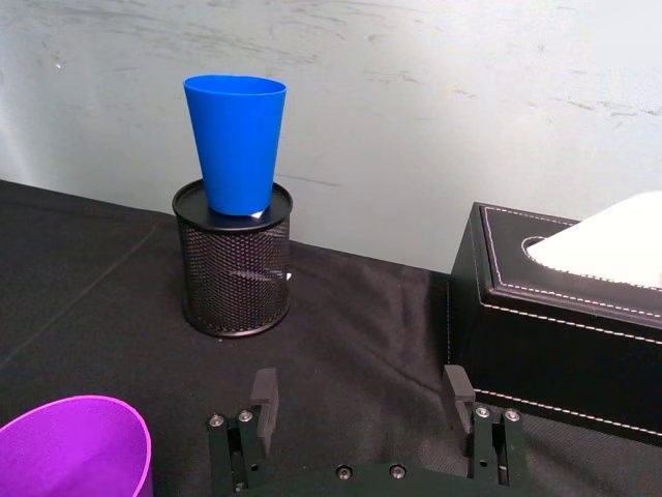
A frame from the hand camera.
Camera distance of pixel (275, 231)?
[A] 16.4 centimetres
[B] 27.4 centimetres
[B] 27.4 centimetres
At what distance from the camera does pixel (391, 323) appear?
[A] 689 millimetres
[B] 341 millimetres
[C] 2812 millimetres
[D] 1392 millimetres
[B] 341 millimetres
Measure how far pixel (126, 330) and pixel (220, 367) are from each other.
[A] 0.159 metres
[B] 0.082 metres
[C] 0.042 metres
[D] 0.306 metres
[B] 0.082 metres
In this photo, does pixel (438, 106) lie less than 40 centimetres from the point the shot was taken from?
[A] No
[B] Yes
[A] No
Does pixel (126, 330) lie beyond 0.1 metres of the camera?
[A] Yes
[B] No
[A] Yes
